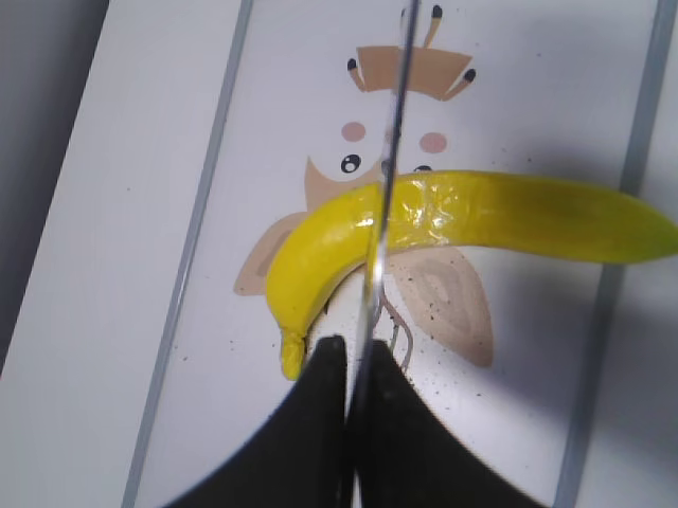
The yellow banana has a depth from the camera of 208 mm.
